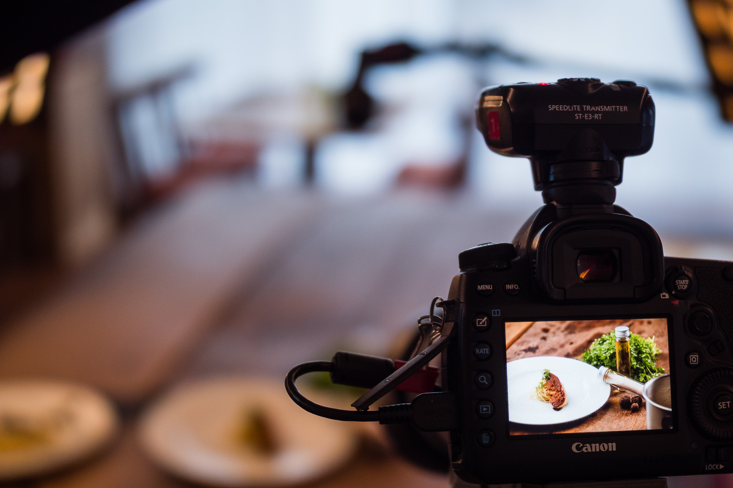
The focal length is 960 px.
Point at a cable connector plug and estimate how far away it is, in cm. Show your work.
Location: (424, 412)
Edge pixels: (377, 414), (455, 411)
Size in pixels = √((455 − 377)² + (414 − 411)²) = 78 px
Physical size ≈ 3.4 cm
Distance from the camera = focal length × physical size ÷ size in pixels = 960 × 3.4 ÷ 78 = 41.8 cm
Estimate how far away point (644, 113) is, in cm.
42.0
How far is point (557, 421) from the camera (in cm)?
42.7
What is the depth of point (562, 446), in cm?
42.1
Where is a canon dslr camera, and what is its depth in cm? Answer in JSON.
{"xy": [590, 325], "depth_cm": 42.4}
